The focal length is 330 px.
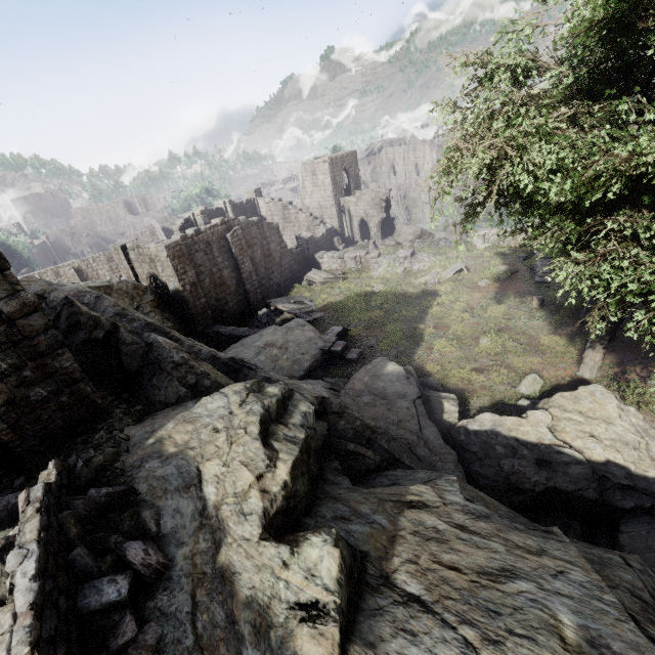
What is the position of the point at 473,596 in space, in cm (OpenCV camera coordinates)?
(142, 261, 318)

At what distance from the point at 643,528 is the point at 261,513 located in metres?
8.34

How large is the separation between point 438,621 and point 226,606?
1.99m

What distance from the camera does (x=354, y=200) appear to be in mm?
38156

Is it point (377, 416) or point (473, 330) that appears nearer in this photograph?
point (377, 416)

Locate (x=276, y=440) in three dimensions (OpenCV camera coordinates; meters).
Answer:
(-0.79, 1.76, 5.11)

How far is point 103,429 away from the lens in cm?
567

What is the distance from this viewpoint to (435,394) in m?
12.0

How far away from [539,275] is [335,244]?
21.3 meters

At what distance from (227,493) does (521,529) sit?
12.3ft

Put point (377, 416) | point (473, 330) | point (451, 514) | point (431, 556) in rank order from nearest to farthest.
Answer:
point (431, 556) → point (451, 514) → point (377, 416) → point (473, 330)

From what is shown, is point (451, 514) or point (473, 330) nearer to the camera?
point (451, 514)

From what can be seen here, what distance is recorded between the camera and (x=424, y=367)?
1513 centimetres

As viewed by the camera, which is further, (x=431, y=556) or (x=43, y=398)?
(x=43, y=398)

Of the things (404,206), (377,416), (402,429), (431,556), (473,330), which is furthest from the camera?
(404,206)

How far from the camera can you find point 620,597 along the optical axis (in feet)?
11.3

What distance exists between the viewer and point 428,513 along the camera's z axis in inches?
177

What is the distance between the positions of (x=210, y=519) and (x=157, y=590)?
78cm

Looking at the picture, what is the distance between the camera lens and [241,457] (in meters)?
4.65

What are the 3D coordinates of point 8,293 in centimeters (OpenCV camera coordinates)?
(-452, -49, 465)

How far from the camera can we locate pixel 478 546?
3816 millimetres

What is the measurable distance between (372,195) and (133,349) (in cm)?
3407

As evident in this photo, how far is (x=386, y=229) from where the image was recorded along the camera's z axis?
41.2 metres
